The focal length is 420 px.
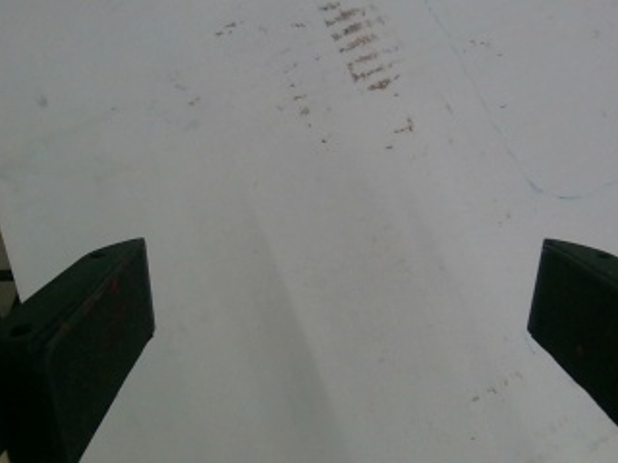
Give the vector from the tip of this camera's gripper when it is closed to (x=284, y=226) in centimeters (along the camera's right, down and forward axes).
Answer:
(-2.1, -0.9, 13.0)

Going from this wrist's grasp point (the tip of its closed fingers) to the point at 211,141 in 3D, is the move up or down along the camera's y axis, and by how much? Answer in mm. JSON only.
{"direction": "up", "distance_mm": 60}

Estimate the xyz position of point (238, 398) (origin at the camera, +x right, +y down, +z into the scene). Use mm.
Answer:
(-37, 87, 218)

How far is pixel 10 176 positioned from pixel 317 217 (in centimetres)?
17.4

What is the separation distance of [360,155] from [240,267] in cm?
10.0

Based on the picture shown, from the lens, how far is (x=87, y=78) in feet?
0.82

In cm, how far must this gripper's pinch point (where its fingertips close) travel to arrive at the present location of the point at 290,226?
13.2

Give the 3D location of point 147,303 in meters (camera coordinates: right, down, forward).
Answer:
(-0.036, 0.016, 0.092)

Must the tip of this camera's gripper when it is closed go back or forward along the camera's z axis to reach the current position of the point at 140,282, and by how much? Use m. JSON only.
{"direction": "back", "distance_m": 0.024}

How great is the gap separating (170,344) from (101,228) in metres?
0.07

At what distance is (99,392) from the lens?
0.237ft

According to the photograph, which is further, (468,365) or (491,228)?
(491,228)

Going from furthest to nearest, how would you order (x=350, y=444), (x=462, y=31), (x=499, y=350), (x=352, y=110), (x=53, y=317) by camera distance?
(x=462, y=31), (x=352, y=110), (x=499, y=350), (x=350, y=444), (x=53, y=317)

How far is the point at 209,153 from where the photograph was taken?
0.25m

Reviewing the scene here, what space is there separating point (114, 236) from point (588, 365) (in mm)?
220

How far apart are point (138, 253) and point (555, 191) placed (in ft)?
0.88

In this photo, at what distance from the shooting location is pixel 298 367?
0.23m

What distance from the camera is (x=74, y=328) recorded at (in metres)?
0.07

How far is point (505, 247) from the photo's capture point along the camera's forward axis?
25.8 cm

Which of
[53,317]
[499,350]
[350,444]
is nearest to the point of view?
[53,317]

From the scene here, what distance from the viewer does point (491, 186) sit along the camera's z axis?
26.7 centimetres

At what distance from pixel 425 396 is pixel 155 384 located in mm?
144

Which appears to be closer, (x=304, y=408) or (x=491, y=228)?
(x=304, y=408)

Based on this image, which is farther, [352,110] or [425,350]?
[352,110]

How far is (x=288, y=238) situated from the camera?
0.24m

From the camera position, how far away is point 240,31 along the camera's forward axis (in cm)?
26.9

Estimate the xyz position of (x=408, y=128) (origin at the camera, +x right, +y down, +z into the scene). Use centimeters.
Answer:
(6.3, -6.6, 26.9)
